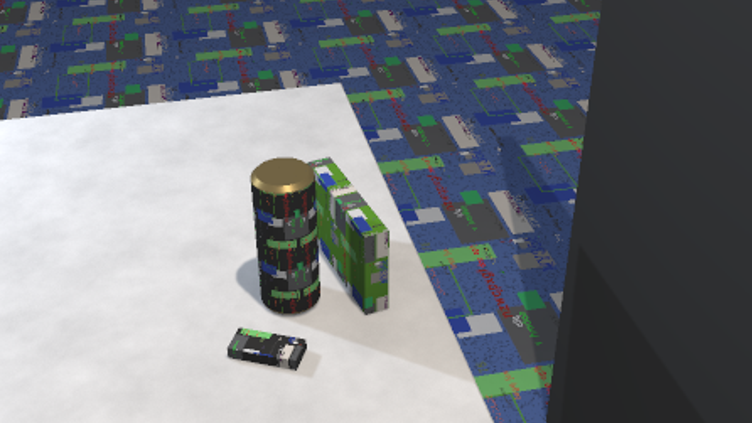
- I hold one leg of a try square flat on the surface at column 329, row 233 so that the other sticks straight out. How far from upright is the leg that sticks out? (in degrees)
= 90
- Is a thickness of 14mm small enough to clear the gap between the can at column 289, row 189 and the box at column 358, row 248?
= Yes
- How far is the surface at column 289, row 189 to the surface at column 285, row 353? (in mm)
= 134
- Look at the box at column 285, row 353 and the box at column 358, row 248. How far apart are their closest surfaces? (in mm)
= 65
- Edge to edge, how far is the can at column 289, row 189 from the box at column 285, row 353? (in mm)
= 34
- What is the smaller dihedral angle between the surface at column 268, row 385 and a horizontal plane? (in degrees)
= 0
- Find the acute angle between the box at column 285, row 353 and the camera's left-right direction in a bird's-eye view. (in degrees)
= 14
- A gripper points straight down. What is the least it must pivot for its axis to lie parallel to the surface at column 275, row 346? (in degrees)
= 89
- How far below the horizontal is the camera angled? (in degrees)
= 34
